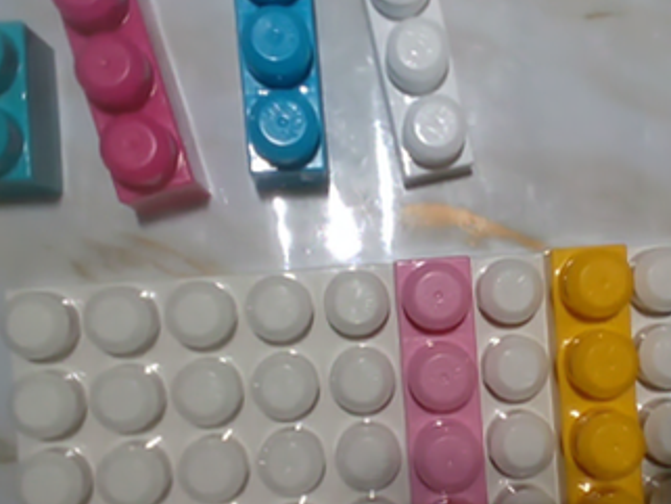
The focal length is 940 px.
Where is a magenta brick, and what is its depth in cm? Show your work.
Location: (147, 145)
Edges: (86, 94), (164, 69)
Size in pixels = √((164 − 86)² + (94 − 69)²) = 82 px
Actual size ≈ 3.3 cm
Depth = focal length × actual size ÷ size in pixels = 940 × 3.3 ÷ 82 = 37.8 cm
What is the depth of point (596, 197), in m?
0.43
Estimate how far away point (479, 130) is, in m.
0.42
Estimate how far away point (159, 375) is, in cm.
39.1
